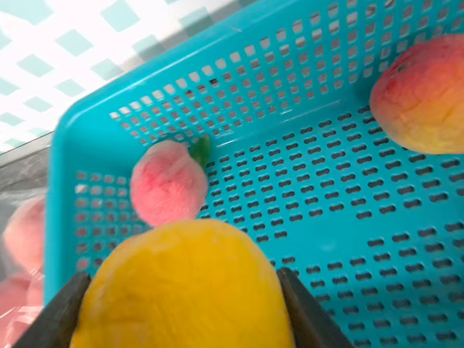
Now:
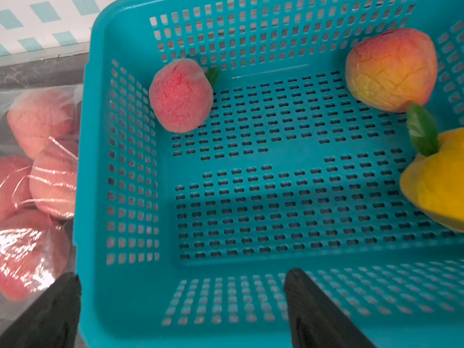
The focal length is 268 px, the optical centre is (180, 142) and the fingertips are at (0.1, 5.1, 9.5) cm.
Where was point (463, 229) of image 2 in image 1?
out of view
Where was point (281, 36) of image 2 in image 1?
[275, 87]
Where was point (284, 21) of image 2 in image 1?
[271, 72]
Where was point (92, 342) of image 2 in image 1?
out of view
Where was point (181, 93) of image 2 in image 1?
[156, 198]
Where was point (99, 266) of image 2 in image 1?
out of view
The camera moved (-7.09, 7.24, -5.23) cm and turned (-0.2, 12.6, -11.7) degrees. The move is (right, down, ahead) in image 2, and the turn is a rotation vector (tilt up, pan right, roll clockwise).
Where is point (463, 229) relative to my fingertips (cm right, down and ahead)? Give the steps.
In image 1: out of view, so can't triangulate
Estimated depth ~ 19.9 cm
Right of the camera ~ 21.0 cm
Down from the camera ~ 6.1 cm
Offset = (right, down, depth) - fingertips = (21.0, 6.1, 19.9) - (0.1, 5.1, 9.5) = (20.9, 1.0, 10.4) cm
Would the fingertips close on that exact spot? no
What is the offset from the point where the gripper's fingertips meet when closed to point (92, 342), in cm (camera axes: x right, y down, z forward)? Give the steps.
In image 1: out of view, so can't triangulate
Estimated depth ~ 15.7 cm
Right of the camera ~ -5.2 cm
Down from the camera ~ 10.9 cm
Offset = (right, down, depth) - fingertips = (-5.2, 10.9, 15.7) - (0.1, 5.1, 9.5) = (-5.3, 5.8, 6.2) cm
Would the fingertips close on that exact spot? no
